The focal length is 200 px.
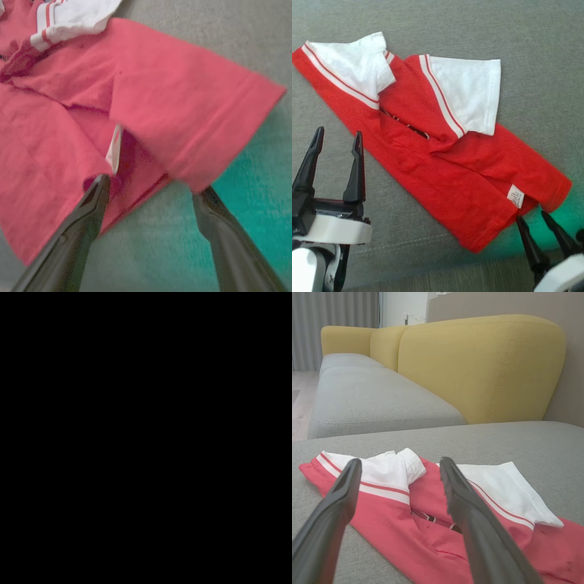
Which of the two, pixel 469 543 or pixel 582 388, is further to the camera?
pixel 582 388

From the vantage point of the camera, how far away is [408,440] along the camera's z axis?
422 mm

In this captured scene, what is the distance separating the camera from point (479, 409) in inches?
30.01

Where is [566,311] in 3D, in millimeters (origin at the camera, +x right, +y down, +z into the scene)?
(461, -458, 775)

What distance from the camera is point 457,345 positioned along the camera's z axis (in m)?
0.84

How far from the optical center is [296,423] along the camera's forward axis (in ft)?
3.95

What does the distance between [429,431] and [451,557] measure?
0.31 m

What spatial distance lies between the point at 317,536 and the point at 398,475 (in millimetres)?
183

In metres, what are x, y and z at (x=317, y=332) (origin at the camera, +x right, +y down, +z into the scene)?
(-1.867, -1.675, 2.767)

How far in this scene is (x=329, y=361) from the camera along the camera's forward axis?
163.0 centimetres

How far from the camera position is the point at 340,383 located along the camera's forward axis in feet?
2.83

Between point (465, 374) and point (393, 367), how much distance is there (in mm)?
987

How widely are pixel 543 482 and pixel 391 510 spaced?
260 mm

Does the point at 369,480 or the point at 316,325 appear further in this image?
the point at 316,325

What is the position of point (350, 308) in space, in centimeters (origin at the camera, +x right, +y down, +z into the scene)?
(-135.2, -207.1, 286.5)

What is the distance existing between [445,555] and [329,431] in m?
0.50

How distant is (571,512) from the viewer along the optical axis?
30.9 cm

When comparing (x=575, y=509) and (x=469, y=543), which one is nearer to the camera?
(x=469, y=543)

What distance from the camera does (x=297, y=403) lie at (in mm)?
1546

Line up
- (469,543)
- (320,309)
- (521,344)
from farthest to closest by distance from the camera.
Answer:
(320,309) → (521,344) → (469,543)

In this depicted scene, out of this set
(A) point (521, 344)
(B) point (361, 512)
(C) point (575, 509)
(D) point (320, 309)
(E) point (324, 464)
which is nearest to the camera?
(B) point (361, 512)

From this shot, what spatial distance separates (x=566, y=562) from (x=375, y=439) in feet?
1.12

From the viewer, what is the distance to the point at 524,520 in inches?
9.54
